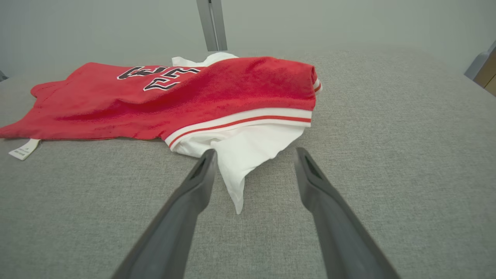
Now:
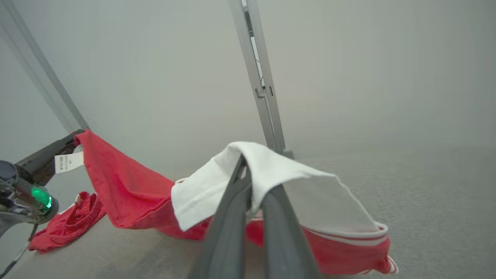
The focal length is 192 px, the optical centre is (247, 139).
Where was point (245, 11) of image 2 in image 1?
out of view
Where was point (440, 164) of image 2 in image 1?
[370, 49]
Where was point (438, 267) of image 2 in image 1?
[360, 111]
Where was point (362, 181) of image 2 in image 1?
[302, 58]
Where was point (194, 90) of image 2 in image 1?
out of view
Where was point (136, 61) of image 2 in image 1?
out of view
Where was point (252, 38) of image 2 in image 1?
out of view
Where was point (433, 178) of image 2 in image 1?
[363, 57]
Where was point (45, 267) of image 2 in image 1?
out of view
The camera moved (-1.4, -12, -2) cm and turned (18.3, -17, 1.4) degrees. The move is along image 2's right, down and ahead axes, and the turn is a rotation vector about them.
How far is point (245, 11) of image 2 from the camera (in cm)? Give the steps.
In image 1: out of view, so can't triangulate
Estimated depth: about 60.3 cm
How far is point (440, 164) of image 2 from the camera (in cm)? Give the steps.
In image 1: (370, 49)
Lens distortion: too large to triangulate
Estimated depth: about 35.0 cm
